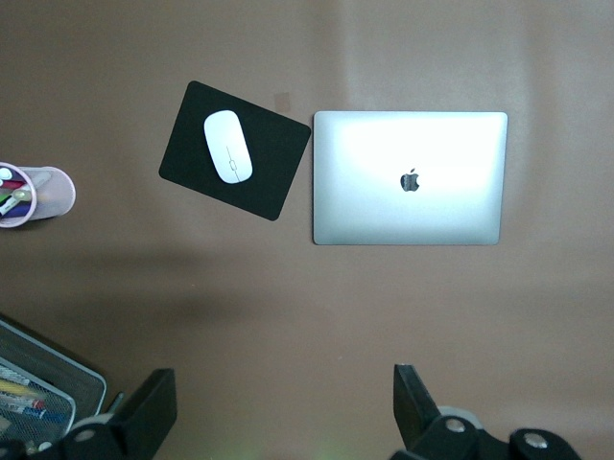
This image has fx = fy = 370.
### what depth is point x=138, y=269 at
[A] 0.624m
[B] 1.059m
[A]

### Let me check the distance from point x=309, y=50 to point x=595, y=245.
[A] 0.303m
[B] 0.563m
[B]

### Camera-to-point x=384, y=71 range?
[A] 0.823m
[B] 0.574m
[B]

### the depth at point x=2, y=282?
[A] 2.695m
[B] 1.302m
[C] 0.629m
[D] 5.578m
[C]

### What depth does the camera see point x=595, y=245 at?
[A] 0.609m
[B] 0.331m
[A]

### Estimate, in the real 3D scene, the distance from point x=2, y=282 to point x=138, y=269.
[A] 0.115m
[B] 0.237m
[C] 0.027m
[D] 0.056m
[B]

